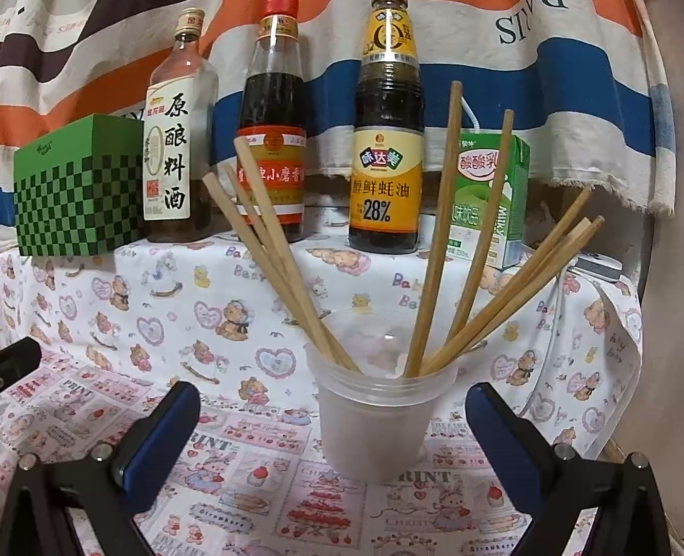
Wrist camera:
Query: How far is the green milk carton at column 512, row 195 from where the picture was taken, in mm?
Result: Its depth is about 205 mm.
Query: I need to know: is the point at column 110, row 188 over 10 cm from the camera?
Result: Yes.
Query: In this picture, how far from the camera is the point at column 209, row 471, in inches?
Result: I'd estimate 7 in.
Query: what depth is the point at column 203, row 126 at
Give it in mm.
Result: The depth is 255 mm.
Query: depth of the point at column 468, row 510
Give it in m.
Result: I'd estimate 0.16 m.
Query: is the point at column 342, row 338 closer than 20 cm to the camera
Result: No.
